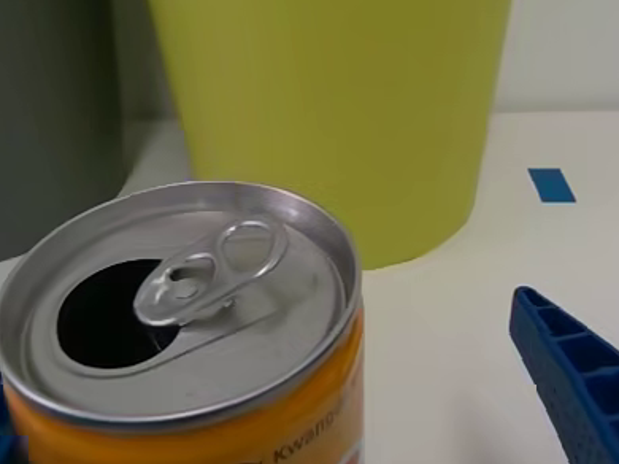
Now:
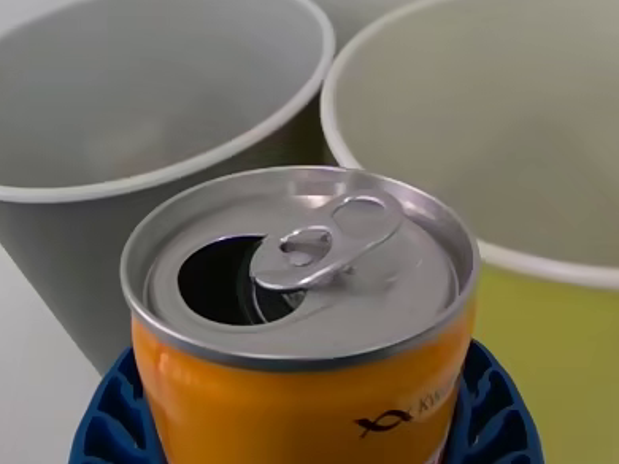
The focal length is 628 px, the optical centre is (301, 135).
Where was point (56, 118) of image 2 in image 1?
out of view
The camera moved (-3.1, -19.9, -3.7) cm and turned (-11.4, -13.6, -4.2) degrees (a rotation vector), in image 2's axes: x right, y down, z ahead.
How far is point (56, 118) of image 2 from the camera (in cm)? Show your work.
In image 1: out of view, so can't triangulate
Depth ≈ 37.8 cm
